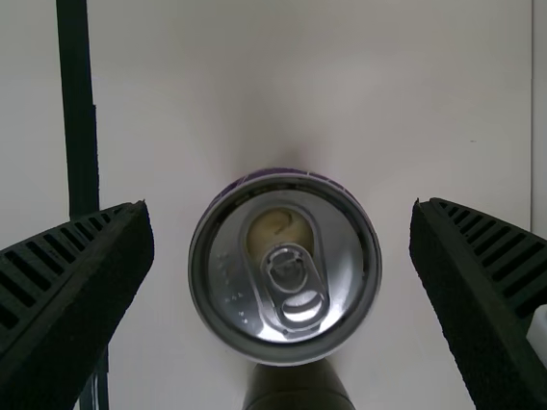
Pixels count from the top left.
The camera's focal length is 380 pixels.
Looking at this photo, what's the depth of the can @ x=285, y=269?
10.6 cm.

How much is the width of the can @ x=285, y=269?
5.5 cm.

